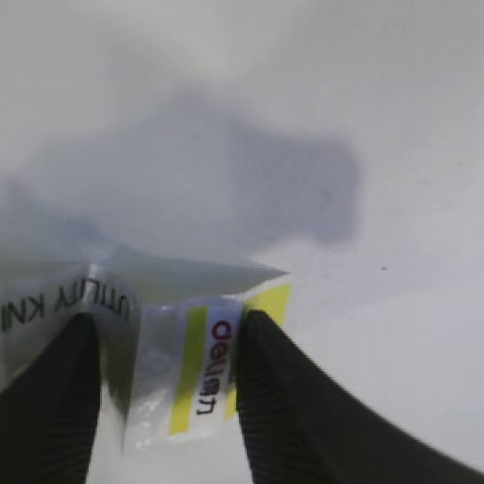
| the yellow waste paper near x=195, y=363 distance (gripper tips) | 0.013 m. |
